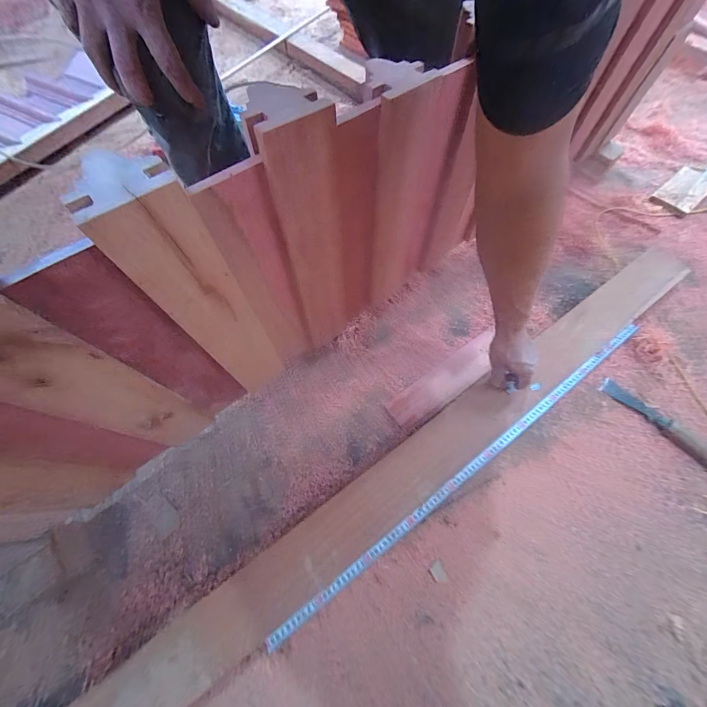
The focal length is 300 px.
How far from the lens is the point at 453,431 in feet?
1.949

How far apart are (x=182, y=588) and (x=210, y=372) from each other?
389 mm

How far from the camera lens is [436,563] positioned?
1.742 feet

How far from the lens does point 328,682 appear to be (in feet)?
1.586

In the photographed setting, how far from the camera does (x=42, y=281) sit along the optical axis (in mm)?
225

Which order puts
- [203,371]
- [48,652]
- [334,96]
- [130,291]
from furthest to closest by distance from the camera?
[334,96]
[48,652]
[203,371]
[130,291]

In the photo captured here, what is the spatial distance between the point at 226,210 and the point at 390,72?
0.724 feet

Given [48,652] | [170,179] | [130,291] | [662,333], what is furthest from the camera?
[662,333]

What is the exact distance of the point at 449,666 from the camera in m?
0.483

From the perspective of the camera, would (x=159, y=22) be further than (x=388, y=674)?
No

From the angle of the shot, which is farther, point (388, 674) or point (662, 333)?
point (662, 333)

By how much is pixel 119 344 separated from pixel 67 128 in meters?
1.238

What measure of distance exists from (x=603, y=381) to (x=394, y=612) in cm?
63.5

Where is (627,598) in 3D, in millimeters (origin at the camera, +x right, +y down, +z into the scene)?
(474, 424, 521)

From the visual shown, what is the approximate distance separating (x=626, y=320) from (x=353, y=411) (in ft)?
2.144

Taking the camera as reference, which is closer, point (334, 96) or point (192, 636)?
point (192, 636)

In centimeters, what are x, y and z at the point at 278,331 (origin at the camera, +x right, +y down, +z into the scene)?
(-11.4, -3.4, 45.8)

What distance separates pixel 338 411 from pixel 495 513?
355 millimetres

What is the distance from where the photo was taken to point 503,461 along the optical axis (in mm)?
600

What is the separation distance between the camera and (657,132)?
98.7 cm

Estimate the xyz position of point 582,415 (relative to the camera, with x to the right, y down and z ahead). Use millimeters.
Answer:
(490, 132, 643)

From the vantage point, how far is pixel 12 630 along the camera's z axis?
495mm

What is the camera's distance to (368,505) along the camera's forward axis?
1.755 feet
